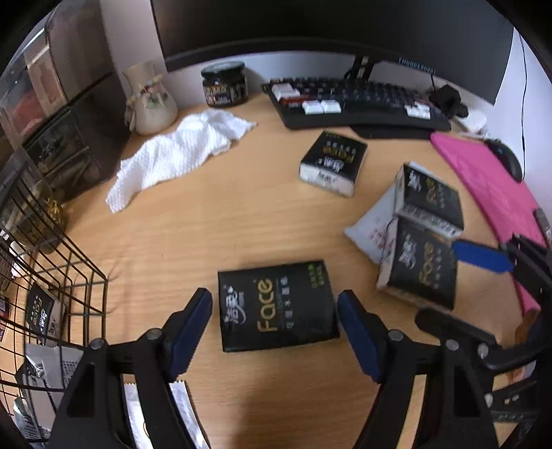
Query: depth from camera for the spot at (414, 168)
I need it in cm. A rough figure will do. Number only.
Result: 14
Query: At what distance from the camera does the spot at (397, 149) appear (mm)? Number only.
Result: 209
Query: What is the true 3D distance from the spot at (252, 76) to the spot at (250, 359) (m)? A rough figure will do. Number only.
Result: 0.37
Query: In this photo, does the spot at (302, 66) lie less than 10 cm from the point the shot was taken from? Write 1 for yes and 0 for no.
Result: 0
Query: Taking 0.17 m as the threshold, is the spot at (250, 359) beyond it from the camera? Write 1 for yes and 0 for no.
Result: 0
